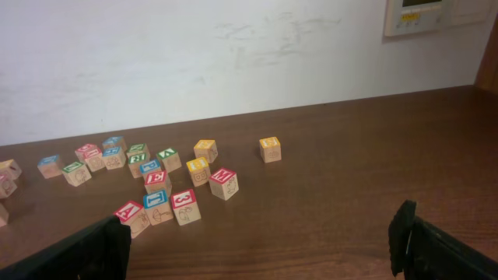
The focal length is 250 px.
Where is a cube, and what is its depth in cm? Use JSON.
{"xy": [158, 209], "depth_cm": 32.9}
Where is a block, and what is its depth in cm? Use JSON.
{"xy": [184, 202], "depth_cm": 32.8}
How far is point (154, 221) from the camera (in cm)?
33.6
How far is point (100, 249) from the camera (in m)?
0.082
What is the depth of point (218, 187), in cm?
36.0
